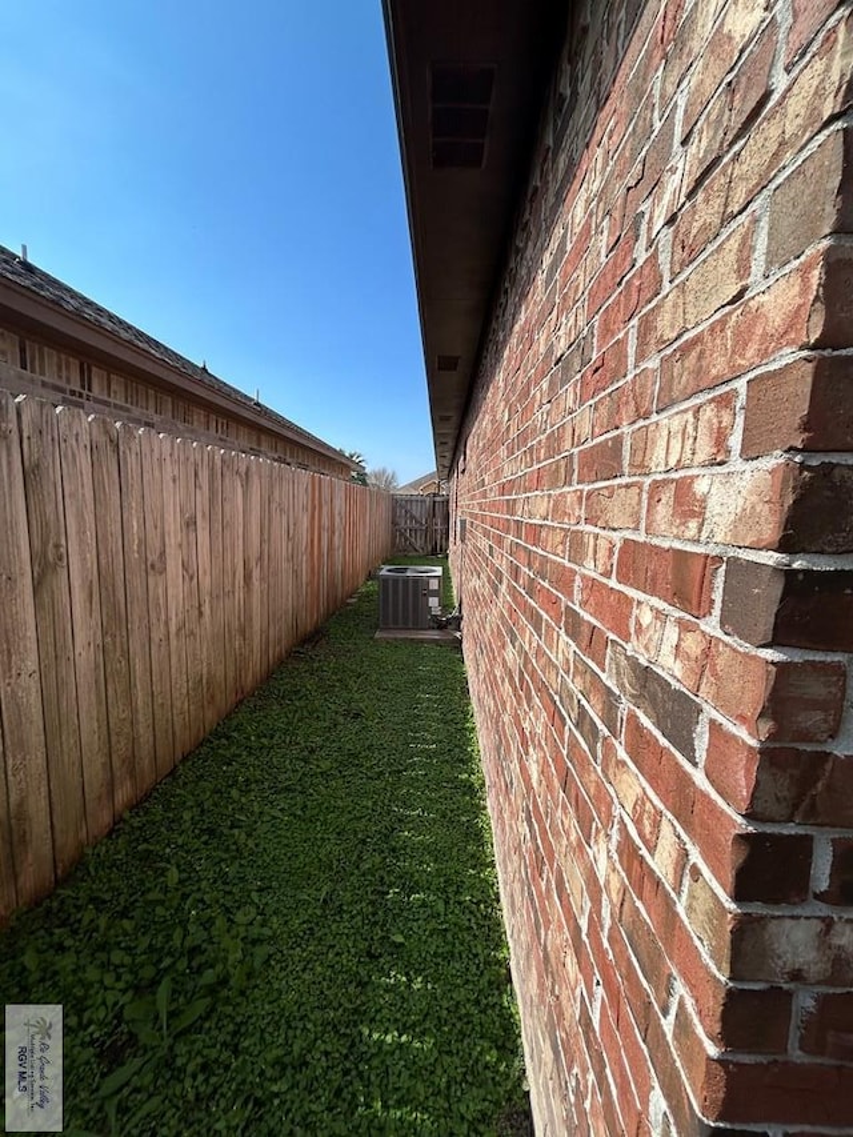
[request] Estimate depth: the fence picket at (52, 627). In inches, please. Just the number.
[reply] 90.8
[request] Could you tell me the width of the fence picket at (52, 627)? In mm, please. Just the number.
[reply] 123
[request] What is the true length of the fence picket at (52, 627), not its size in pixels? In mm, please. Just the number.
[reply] 1800
